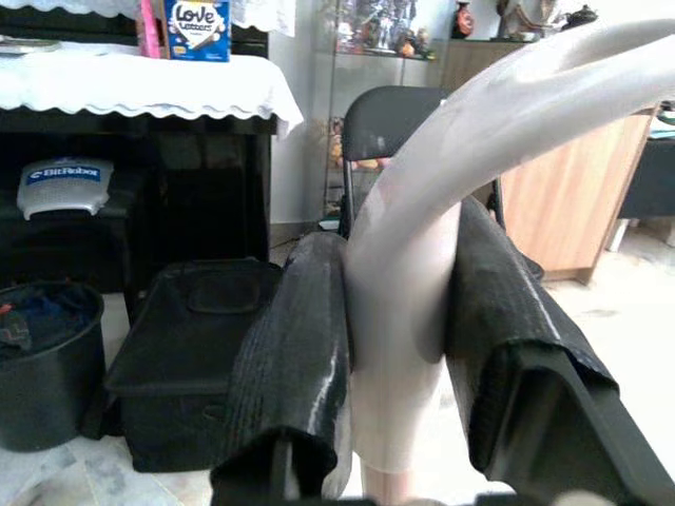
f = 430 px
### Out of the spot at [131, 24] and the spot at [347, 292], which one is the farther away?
the spot at [131, 24]

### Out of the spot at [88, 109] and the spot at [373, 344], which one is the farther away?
the spot at [88, 109]

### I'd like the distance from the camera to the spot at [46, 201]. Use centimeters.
90.1 cm

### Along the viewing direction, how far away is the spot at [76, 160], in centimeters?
101.4 cm

